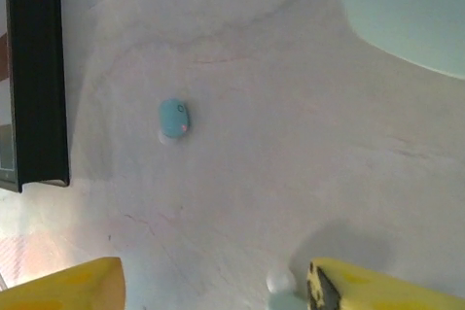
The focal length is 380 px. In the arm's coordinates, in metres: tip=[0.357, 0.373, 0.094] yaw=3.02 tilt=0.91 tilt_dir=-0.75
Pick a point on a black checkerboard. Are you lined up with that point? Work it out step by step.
Black checkerboard: at (19, 45)
Spot straight below the gripper: (359, 226)
Error right in the image ≈ -0.274 m
Error up in the image ≈ 0.116 m
Image right, in the arm's axes = (cos(yaw), sin(yaw)) = (cos(3.02), sin(3.02)) = (-0.993, 0.121)
Image up, in the arm's axes = (-sin(yaw), cos(yaw)) = (-0.121, -0.993)
Move = error right · image right + error up · image up = -0.274 · (-0.993, 0.121) + 0.116 · (-0.121, -0.993) = (0.258, -0.148) m
New position = tip + move = (0.357, 0.373) + (0.258, -0.148) = (0.615, 0.225) m
Length of the move = √(0.258² + (-0.148)²) = 0.297 m
Lined up (within 0.02 m)? 0.297 ≥ 0.02, so no
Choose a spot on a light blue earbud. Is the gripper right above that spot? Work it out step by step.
Light blue earbud: at (173, 119)
Spot straight below the gripper: (359, 226)
Error right in the image ≈ -0.100 m
Error up in the image ≈ 0.045 m
Image right, in the arm's axes = (cos(yaw), sin(yaw)) = (cos(3.02), sin(3.02)) = (-0.993, 0.121)
Image up, in the arm's axes = (-sin(yaw), cos(yaw)) = (-0.121, -0.993)
Move = error right · image right + error up · image up = -0.100 · (-0.993, 0.121) + 0.045 · (-0.121, -0.993) = (0.094, -0.057) m
New position = tip + move = (0.357, 0.373) + (0.094, -0.057) = (0.451, 0.316) m
Length of the move = √(0.094² + (-0.057)²) = 0.110 m
Lined up (within 0.02 m)? 0.110 ≥ 0.02, so no
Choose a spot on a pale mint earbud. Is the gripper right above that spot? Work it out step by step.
Pale mint earbud: at (290, 308)
Spot straight below the gripper: (359, 226)
Error right in the image ≈ -0.026 m
Error up in the image ≈ -0.036 m
Image right, in the arm's axes = (cos(yaw), sin(yaw)) = (cos(3.02), sin(3.02)) = (-0.993, 0.121)
Image up, in the arm's axes = (-sin(yaw), cos(yaw)) = (-0.121, -0.993)
Move = error right · image right + error up · image up = -0.026 · (-0.993, 0.121) + (-0.036) · (-0.121, -0.993) = (0.030, 0.033) m
New position = tip + move = (0.357, 0.373) + (0.030, 0.033) = (0.387, 0.406) m
Length of the move = √(0.030² + 0.033²) = 0.045 m
Lined up (within 0.02 m)? 0.045 ≥ 0.02, so no
